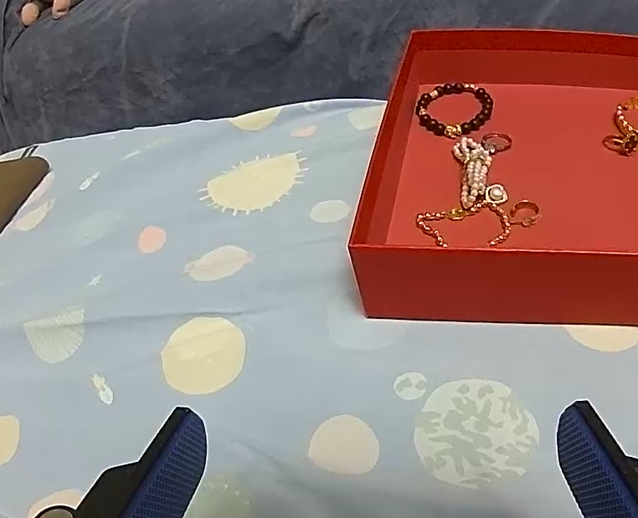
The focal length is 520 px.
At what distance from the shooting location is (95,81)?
89.1 cm

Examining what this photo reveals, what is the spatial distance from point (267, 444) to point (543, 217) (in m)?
0.19

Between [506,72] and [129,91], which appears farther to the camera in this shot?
[129,91]

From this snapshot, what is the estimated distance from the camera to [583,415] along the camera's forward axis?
0.317 feet

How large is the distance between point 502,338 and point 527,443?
54mm

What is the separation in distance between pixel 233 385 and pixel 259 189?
143 millimetres

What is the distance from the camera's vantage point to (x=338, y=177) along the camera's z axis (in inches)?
13.11

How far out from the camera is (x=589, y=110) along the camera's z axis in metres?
0.34

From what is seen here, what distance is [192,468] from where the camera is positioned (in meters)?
0.11

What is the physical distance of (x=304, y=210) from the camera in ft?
1.04

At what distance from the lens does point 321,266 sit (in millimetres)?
281

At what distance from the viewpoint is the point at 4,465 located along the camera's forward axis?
22.8 cm

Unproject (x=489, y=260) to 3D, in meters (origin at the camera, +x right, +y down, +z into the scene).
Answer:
(0.069, 0.000, 0.203)

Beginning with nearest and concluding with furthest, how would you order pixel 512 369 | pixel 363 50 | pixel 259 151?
pixel 512 369 < pixel 259 151 < pixel 363 50

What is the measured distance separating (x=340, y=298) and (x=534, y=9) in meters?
0.62

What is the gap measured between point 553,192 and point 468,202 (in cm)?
5.5

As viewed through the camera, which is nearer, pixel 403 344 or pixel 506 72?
pixel 403 344

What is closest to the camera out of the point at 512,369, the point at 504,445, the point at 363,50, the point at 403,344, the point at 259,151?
the point at 504,445

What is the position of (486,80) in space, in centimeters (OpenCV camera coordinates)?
(13.0, -14.3, 38.0)

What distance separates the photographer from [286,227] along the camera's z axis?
30.8cm

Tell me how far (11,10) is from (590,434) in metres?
1.27

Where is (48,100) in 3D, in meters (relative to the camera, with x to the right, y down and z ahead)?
(-0.565, -0.327, 0.936)

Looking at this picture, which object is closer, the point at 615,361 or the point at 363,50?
the point at 615,361
